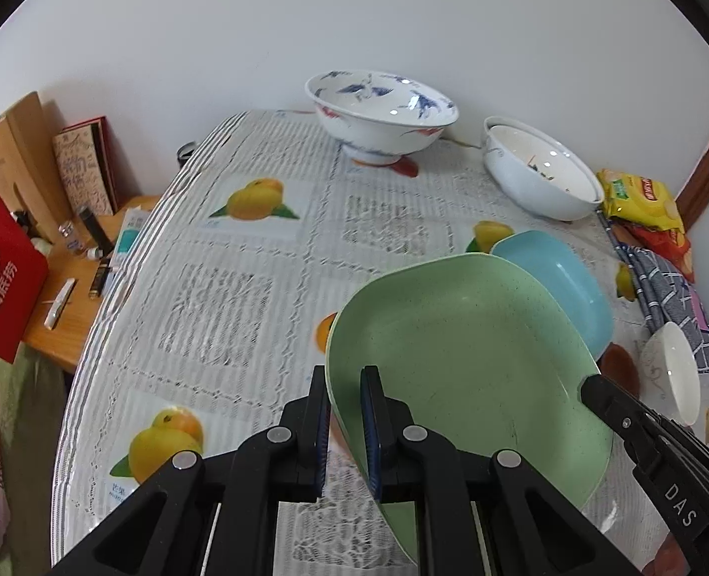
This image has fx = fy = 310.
* **the green square plate near (469, 370) range from camera (centimetres):** 15
* **the wooden side table near (80, 295) range from camera (centimetres):** 37
* **pixel (444, 211) range from camera (centimetres):** 31
* **pixel (313, 276) range from camera (centimetres):** 24
* **pixel (333, 62) range from camera (centimetres):** 35
